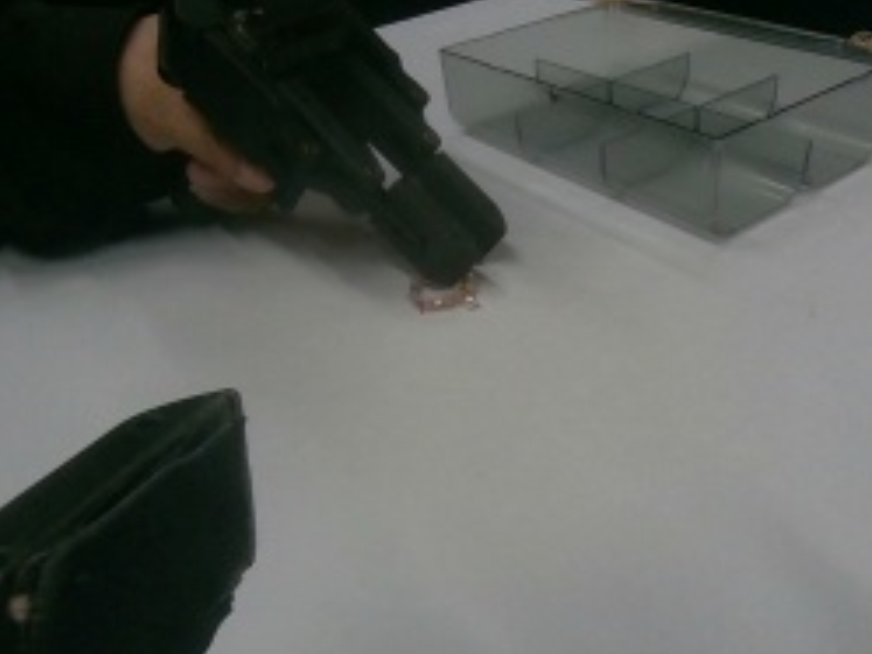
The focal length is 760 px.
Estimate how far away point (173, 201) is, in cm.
34.4
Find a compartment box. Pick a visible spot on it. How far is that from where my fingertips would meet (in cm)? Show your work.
Where the fingertips would meet: pixel (601, 421), depth ≈ 11.2 cm
Compartment box: pixel (831, 124), depth ≈ 31.2 cm
Ahead = object depth - fingertip depth = 31.2 - 11.2 = 20.0 cm
Right of the fingertips ≈ 11.0 cm
Down from the fingertips ≈ -11.1 cm
Straight-line distance = sqrt(ahead^2 + right^2 + down^2) = sqrt(20.0^2 + 11.0^2 + (-11.1)^2) = 25.4 cm
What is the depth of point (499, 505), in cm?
20.2
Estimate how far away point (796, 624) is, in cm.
16.8
